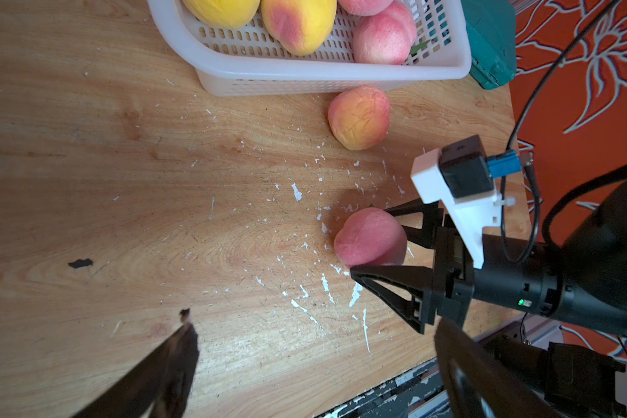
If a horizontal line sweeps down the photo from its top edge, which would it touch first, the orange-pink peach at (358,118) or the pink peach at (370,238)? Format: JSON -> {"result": "the orange-pink peach"}
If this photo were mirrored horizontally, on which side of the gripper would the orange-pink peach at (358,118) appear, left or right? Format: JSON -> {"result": "left"}
